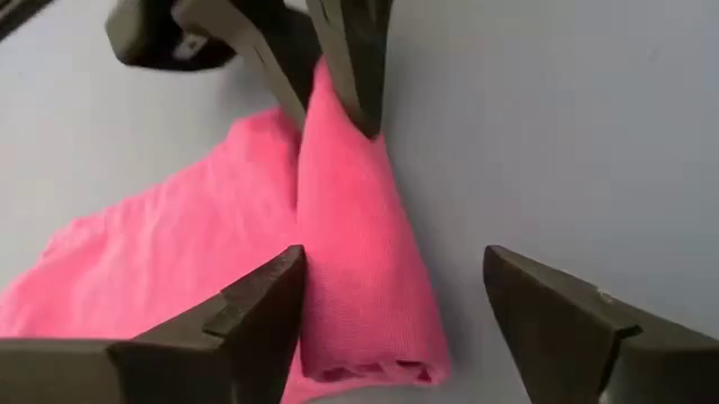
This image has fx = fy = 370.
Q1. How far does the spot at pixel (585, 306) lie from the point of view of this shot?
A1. About 6.7 centimeters.

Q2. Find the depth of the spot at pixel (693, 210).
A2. About 10.3 centimeters.

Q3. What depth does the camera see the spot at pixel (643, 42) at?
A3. About 12.8 centimeters.

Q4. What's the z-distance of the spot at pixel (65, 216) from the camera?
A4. About 24.6 centimeters.

